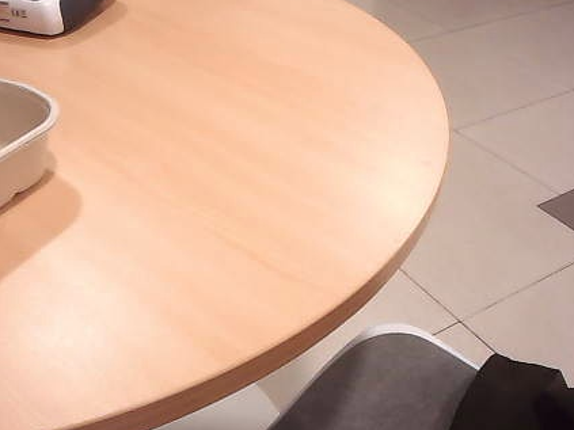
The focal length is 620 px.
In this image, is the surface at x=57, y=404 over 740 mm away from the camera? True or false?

false

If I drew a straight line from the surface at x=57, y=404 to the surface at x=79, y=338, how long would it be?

4.2 cm

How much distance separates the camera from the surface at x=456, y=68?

249.2 cm

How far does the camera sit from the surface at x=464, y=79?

242.9 cm

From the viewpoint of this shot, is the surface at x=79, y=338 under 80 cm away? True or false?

true

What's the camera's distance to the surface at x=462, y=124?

214.7 cm

